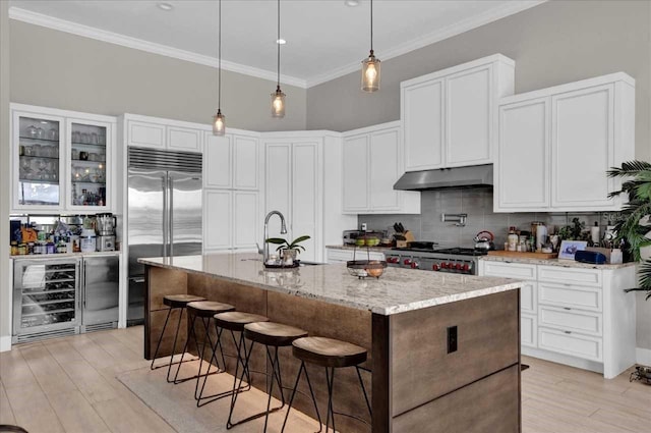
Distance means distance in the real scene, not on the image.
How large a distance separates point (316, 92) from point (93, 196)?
3815mm

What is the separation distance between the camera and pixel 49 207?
5082 millimetres

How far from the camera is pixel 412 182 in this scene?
5402 millimetres

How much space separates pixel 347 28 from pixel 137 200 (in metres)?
3.22

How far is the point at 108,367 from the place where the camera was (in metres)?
4.00

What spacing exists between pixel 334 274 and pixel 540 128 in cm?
263

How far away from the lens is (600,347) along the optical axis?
372 cm

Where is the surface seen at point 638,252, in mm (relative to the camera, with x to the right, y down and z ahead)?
(2443, 278, 3631)

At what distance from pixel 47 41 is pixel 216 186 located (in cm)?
253

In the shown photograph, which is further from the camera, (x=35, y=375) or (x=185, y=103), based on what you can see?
(x=185, y=103)

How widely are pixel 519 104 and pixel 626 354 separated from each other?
2399 mm

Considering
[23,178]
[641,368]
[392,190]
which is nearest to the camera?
[641,368]

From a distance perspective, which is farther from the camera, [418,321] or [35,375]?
[35,375]

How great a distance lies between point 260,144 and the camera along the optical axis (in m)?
6.61

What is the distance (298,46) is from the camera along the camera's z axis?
621 cm

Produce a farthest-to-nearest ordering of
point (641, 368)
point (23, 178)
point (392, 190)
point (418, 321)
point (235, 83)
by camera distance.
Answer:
1. point (235, 83)
2. point (392, 190)
3. point (23, 178)
4. point (641, 368)
5. point (418, 321)

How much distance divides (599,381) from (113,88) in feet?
19.9

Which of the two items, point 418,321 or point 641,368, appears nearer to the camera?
point 418,321

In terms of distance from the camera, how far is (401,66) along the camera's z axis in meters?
6.21

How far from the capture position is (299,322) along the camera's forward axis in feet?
9.80

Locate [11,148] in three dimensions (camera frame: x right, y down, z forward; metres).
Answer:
(-3.27, -0.71, 4.84)

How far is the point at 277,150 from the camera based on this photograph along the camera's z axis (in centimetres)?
661

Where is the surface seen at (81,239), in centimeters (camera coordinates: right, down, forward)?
(-277, 27, 529)
